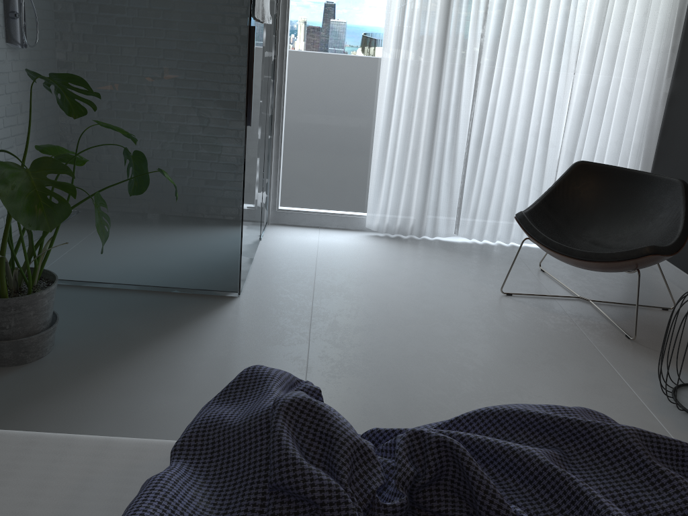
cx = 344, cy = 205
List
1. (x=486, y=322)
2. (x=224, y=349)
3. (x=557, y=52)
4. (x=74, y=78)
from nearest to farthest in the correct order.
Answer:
(x=74, y=78) < (x=224, y=349) < (x=486, y=322) < (x=557, y=52)

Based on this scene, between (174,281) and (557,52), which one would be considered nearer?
(174,281)

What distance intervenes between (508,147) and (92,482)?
3.29 metres

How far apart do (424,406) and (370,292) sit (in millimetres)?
986

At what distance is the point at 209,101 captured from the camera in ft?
8.67

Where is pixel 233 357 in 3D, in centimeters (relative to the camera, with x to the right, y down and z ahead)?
(-44, 60, 235)

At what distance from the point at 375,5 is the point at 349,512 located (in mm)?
3375

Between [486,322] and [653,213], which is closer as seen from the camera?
[486,322]

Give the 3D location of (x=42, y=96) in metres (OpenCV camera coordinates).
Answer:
(-1.34, -0.48, 2.63)

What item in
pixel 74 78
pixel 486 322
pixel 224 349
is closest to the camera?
pixel 74 78

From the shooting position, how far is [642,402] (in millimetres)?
2272

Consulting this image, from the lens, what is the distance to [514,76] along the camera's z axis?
3.76m

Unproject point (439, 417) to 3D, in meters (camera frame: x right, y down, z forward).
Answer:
(0.33, 0.74, 2.07)

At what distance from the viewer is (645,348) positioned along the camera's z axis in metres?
2.71

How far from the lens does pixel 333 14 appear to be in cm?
375

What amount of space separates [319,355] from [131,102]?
1381 mm

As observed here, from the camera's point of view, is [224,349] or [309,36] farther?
[309,36]

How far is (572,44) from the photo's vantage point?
3694 millimetres

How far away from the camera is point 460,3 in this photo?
3605mm

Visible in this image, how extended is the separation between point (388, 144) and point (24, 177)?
2.47m

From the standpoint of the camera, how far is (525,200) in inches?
155

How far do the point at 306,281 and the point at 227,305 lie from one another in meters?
0.50

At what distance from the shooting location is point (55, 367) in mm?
2174
